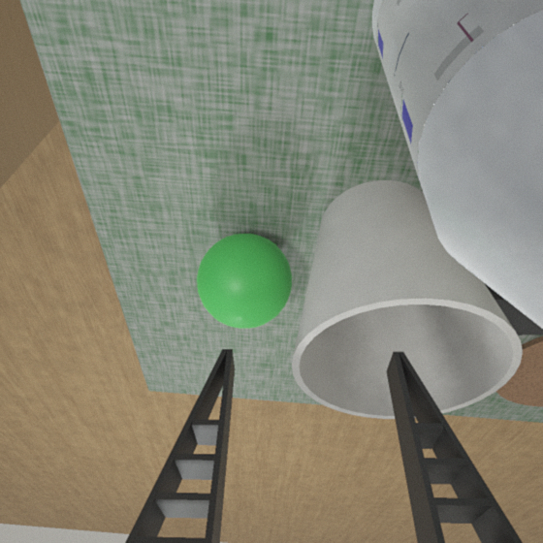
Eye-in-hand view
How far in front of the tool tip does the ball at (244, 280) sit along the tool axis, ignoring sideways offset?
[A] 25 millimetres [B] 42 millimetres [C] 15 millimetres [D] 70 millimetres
D
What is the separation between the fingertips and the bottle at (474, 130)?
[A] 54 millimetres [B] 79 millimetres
B
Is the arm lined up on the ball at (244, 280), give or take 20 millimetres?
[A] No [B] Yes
A
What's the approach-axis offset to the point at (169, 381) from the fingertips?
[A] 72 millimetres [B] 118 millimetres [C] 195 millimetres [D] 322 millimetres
B
